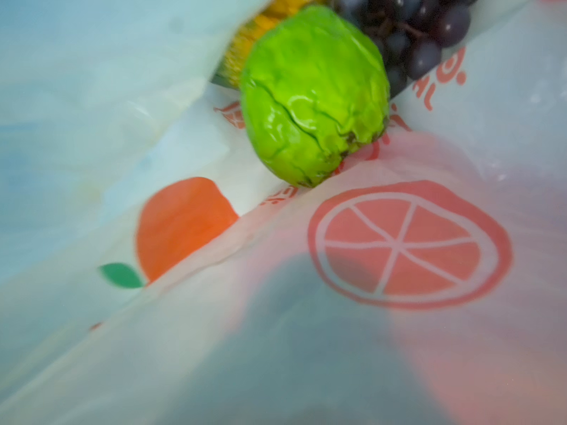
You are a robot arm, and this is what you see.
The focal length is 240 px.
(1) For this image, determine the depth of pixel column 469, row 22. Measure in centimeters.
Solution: 11.0 cm
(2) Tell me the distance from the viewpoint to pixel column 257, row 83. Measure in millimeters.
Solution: 95 mm
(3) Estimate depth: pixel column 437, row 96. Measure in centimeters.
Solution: 9.6 cm
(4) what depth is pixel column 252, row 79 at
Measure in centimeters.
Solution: 9.6 cm
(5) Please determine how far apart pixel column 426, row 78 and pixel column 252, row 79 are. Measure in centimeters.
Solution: 7.7 cm
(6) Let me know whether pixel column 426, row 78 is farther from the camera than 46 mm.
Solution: yes
